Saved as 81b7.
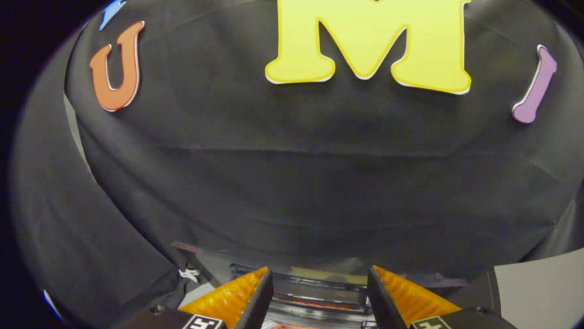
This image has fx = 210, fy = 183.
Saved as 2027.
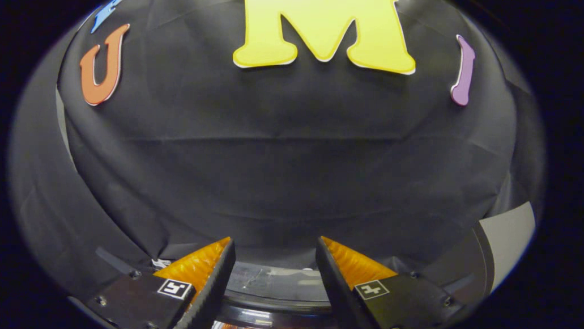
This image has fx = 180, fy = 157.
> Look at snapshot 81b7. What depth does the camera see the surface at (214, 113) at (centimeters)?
The camera sees the surface at (214, 113) at a depth of 43.8 cm.
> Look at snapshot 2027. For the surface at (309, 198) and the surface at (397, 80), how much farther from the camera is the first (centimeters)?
The difference in camera distance, the surface at (309, 198) minus the surface at (397, 80), is 14.9 cm.
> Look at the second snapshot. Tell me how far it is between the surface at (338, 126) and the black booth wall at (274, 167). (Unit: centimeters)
A straight line from the surface at (338, 126) to the black booth wall at (274, 167) would be 15.6 cm long.
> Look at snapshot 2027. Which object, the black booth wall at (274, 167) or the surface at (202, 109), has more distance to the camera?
Between the black booth wall at (274, 167) and the surface at (202, 109), the greater distance from the camera belongs to the black booth wall at (274, 167).
